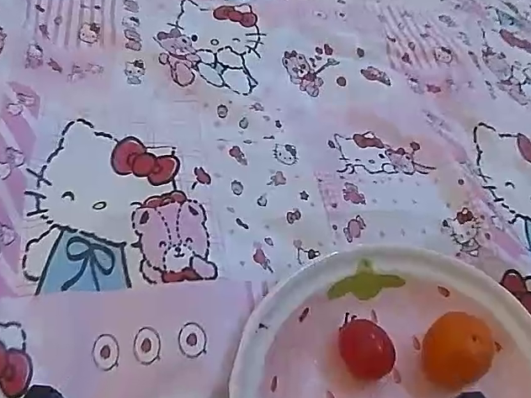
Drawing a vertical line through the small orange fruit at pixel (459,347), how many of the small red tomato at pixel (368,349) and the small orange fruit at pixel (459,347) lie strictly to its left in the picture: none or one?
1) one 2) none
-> 1
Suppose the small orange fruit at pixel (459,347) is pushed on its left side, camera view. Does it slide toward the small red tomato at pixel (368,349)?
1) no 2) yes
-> 1
